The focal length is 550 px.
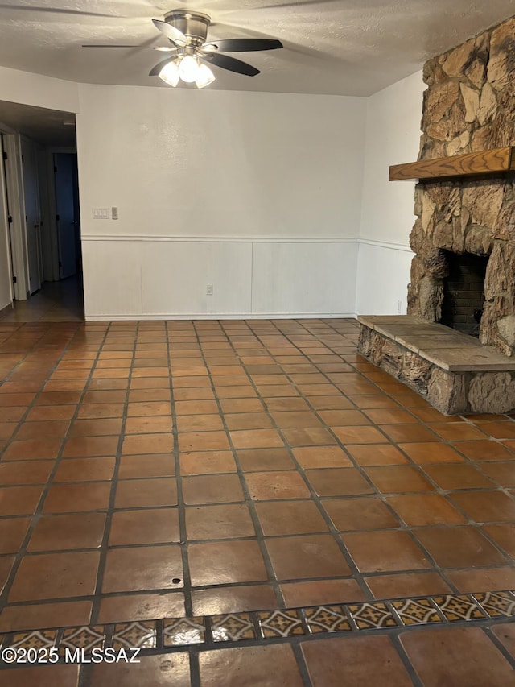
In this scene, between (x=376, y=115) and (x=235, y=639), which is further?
(x=376, y=115)

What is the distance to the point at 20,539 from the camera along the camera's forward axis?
6.57 ft

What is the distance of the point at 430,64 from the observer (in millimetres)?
4254

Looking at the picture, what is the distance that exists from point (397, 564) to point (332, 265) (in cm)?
442

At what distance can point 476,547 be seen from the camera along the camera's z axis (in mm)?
2010

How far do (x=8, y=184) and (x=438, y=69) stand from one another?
5.00 metres

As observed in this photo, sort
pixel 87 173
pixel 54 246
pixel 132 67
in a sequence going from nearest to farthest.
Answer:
pixel 132 67, pixel 87 173, pixel 54 246

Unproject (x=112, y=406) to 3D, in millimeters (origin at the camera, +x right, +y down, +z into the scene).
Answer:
(-872, 377, 3312)

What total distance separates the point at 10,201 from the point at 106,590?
6.07m

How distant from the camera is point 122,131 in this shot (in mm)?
5379

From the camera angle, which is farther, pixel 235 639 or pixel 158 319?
pixel 158 319

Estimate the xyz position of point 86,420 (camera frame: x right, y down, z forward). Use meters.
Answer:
(-0.96, 0.43, 3.08)

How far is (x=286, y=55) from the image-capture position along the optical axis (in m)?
4.14

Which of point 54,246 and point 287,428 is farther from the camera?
point 54,246

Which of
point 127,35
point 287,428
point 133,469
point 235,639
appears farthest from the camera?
point 127,35

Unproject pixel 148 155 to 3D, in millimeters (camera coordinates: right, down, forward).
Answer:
(-1082, -1860, 5473)

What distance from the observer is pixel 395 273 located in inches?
203

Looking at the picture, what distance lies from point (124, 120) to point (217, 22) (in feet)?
7.20

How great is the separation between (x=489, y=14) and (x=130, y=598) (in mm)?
3554

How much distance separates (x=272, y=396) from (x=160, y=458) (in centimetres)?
107

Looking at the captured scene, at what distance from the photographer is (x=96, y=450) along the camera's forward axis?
272 cm

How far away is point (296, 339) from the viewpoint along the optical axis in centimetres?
511

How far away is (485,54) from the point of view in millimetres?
3500
